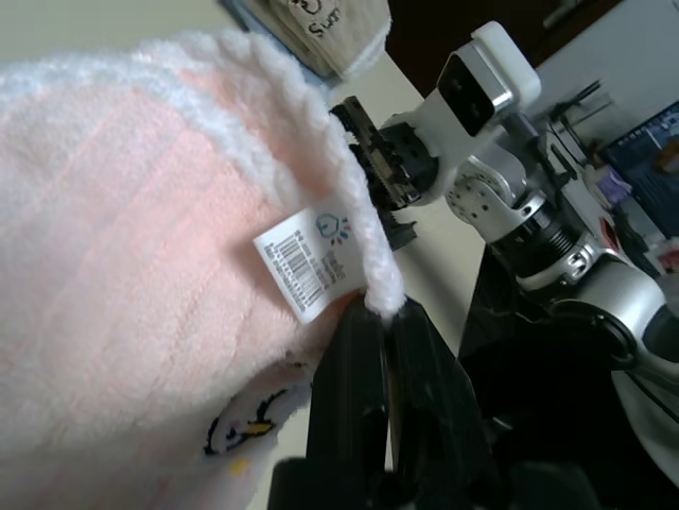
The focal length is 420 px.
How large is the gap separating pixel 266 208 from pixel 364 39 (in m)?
0.341

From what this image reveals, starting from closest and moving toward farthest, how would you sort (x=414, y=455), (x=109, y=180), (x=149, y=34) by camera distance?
(x=414, y=455), (x=109, y=180), (x=149, y=34)

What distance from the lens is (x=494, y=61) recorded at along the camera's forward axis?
0.231m

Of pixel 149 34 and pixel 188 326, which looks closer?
pixel 188 326

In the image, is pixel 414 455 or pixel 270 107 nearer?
pixel 414 455

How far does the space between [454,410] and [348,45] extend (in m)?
0.397

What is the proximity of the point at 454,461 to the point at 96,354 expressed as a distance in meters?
0.084

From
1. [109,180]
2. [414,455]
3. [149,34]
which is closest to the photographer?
[414,455]

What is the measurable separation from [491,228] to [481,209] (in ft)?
0.062

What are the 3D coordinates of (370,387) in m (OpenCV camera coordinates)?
(0.006, 0.024, 0.080)

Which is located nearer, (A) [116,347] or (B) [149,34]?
(A) [116,347]

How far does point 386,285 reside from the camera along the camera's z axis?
0.105 metres

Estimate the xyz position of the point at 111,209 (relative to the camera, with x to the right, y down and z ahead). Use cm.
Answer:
(-5.7, -1.3, 10.5)

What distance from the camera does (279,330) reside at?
4.67 inches

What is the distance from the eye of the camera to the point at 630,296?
30.9 cm

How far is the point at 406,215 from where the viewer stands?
0.468 meters

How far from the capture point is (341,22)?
0.396m

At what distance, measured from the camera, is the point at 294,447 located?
24.8 centimetres

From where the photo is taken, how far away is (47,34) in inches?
10.38

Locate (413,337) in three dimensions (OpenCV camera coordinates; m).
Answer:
(0.017, 0.017, 0.095)

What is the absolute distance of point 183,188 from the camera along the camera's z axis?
0.115m

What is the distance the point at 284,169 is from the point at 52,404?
0.084m

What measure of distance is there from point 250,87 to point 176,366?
0.274 ft
